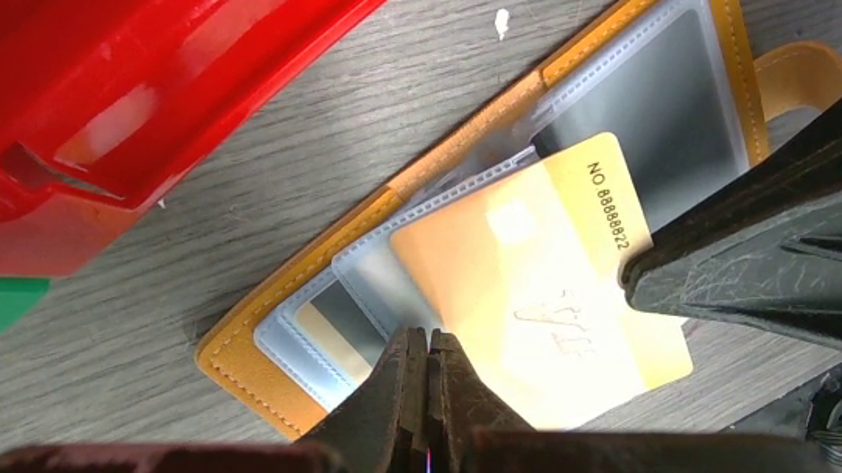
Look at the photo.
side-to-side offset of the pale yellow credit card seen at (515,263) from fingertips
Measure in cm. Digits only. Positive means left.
-2
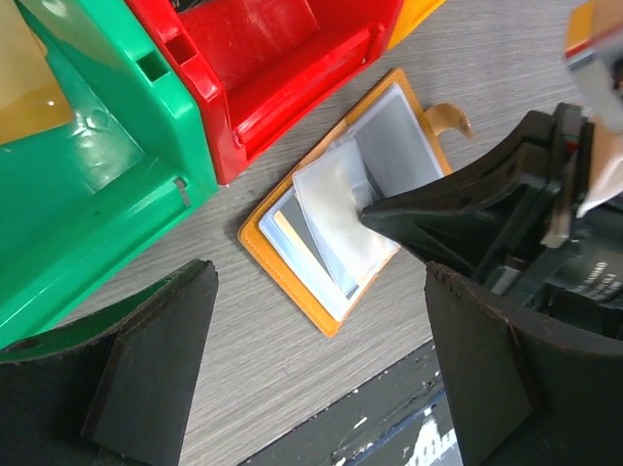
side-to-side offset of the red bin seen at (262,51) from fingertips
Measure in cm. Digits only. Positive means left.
3
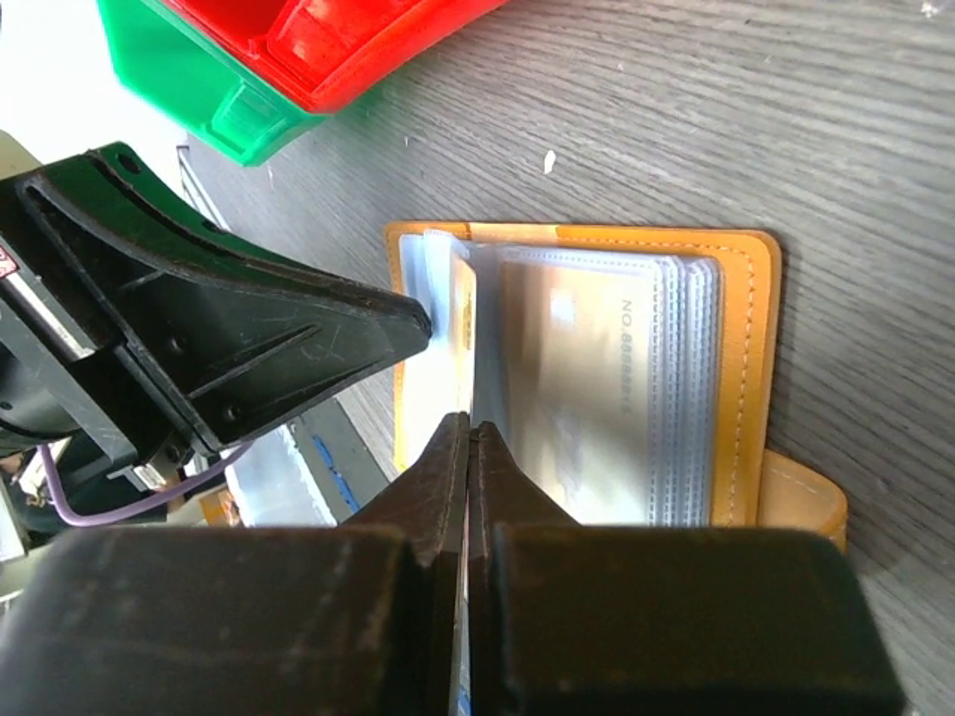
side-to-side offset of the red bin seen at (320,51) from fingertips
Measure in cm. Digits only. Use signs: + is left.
4
